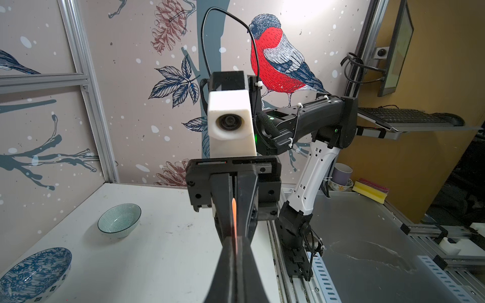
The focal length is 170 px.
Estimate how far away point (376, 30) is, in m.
0.587
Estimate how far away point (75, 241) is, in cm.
51.5
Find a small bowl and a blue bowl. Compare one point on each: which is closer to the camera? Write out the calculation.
Small bowl: pixel (337, 187), depth ≈ 82.3 cm
Blue bowl: pixel (53, 263), depth ≈ 43.0 cm
Depths: 43.0 < 82.3
Closer: blue bowl
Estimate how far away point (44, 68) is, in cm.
52.4
